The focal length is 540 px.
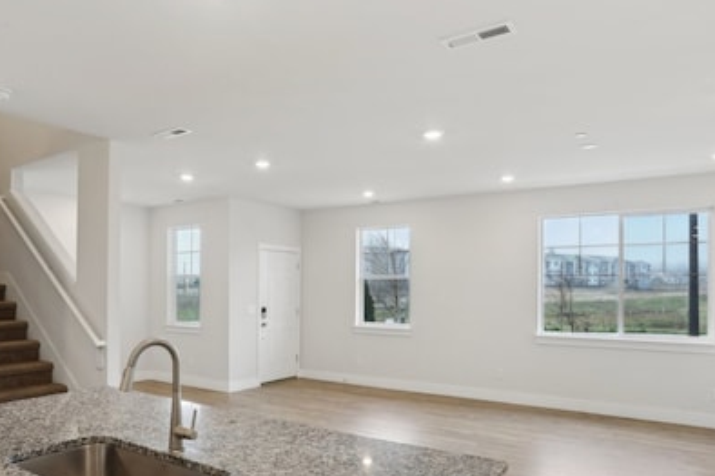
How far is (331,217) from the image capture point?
8245 millimetres

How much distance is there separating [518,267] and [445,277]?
3.05ft

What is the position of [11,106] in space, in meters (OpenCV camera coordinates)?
(-2.35, -0.89, 3.51)

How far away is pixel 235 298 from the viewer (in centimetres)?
714

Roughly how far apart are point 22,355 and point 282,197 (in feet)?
12.4

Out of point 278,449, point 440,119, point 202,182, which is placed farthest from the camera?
point 202,182

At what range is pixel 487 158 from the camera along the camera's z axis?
534 cm

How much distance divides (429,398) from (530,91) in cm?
448

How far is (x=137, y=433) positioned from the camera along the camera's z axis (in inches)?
73.1

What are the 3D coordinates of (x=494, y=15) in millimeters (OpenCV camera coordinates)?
(589, -973, 2576)

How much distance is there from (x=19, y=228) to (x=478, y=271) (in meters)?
5.37

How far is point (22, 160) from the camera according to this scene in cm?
534

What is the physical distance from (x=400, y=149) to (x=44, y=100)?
9.37 feet

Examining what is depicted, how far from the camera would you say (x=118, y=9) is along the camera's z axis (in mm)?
2365

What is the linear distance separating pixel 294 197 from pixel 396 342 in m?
2.48

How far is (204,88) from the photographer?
11.0 ft

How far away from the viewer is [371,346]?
7.75 metres

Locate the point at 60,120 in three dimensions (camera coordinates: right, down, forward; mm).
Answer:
(-2207, -864, 3860)

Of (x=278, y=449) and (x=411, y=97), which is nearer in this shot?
(x=278, y=449)

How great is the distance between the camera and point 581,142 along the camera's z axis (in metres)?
4.79

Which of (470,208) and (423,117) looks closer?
(423,117)

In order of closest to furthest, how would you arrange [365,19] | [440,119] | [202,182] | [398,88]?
[365,19] → [398,88] → [440,119] → [202,182]

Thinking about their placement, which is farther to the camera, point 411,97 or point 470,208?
point 470,208
